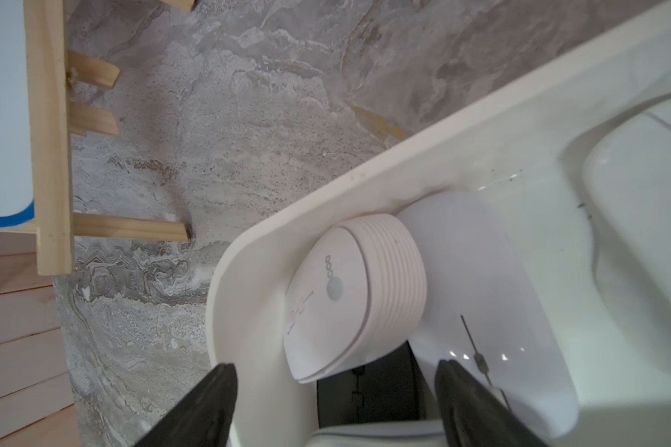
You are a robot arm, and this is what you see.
how far from the ribbed mouse near (357,293) are the gripper tips right now
Tell me briefly. Right now, the ribbed mouse near (357,293) is 28 mm from the gripper tips.
